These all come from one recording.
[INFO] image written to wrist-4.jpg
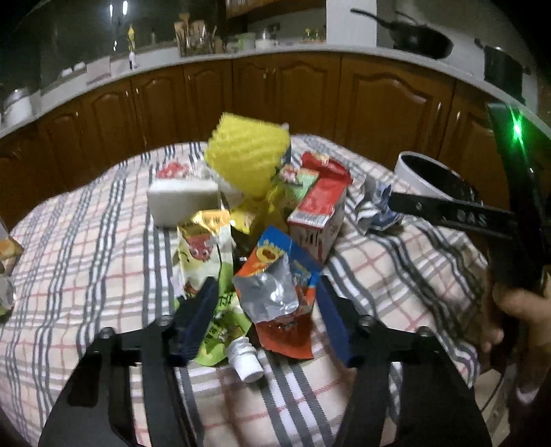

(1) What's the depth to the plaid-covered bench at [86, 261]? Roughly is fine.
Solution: Maybe 19 cm.
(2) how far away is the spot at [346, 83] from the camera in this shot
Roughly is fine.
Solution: About 65 cm.
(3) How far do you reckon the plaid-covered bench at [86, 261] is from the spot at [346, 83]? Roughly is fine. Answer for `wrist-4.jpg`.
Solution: Approximately 93 cm.
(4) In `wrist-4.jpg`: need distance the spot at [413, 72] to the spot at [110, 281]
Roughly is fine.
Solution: roughly 88 cm
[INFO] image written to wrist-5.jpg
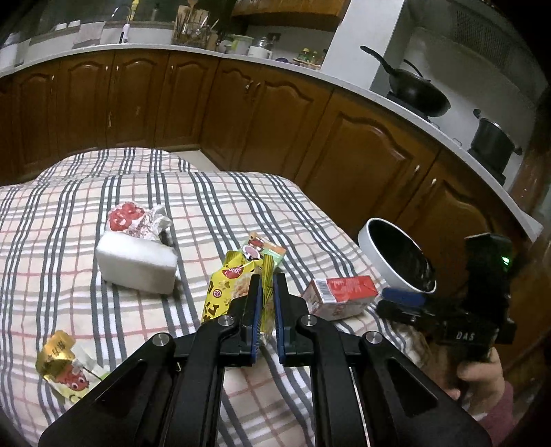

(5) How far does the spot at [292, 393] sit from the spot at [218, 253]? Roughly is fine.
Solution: Best guess: 18 cm.
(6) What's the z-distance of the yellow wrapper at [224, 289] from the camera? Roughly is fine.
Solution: Roughly 14 cm from the viewpoint.
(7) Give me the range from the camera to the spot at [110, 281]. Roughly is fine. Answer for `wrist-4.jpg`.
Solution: Looks like 17 cm.
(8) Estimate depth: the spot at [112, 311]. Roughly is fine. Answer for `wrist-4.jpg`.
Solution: About 15 cm.
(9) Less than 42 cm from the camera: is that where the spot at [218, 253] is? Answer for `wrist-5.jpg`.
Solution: yes
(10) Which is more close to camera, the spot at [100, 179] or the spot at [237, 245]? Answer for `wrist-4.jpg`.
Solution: Pretty sure it's the spot at [237, 245].
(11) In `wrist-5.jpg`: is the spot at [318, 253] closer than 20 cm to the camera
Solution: no
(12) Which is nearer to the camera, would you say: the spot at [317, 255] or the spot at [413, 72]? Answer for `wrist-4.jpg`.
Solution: The spot at [317, 255] is closest.
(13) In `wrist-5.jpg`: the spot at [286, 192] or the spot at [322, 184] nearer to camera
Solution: That would be the spot at [286, 192].
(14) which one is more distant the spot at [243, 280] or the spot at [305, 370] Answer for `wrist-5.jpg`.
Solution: The spot at [305, 370], it's more distant.
